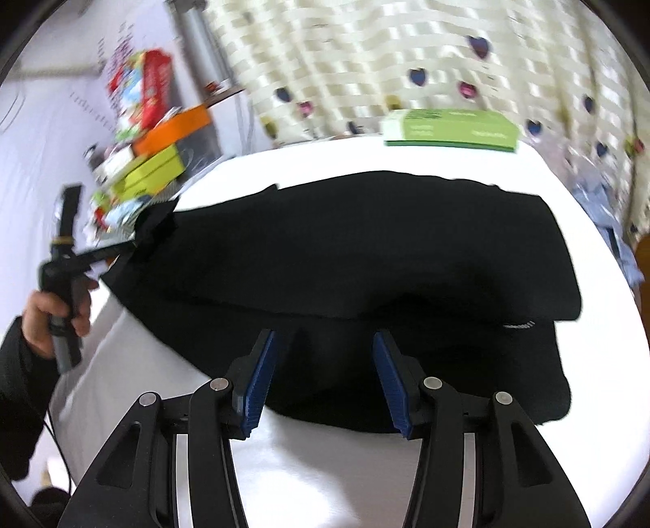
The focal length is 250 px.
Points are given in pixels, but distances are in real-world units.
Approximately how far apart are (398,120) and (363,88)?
0.708ft

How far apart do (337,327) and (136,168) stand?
72.3 cm

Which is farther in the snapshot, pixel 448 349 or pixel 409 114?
pixel 409 114

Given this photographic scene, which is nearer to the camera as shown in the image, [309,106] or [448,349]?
[448,349]

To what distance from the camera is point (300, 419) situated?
0.389ft

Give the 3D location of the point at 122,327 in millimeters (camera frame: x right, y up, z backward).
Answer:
(-247, -75, -224)

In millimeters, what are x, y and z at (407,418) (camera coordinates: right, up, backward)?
(26, -48, -64)

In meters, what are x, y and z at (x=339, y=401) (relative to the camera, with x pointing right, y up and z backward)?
(0.007, -0.071, -0.115)

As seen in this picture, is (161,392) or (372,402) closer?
(372,402)

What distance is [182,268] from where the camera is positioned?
0.247m

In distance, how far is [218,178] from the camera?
520mm

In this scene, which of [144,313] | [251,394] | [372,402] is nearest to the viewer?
[251,394]

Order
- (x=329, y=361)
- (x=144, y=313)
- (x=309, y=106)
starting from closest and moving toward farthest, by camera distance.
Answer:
1. (x=329, y=361)
2. (x=144, y=313)
3. (x=309, y=106)

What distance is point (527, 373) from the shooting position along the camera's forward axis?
85mm

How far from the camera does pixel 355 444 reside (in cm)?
10.3

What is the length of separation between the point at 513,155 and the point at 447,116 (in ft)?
0.439

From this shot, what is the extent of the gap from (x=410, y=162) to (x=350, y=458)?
1.153ft

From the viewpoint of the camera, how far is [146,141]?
23.56 inches

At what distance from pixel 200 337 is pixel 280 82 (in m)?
0.579

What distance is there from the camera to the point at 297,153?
1.582 feet

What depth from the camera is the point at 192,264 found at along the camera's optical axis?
0.806 feet

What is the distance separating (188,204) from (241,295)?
14.53 inches

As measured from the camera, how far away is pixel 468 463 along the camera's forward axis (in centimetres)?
7.7
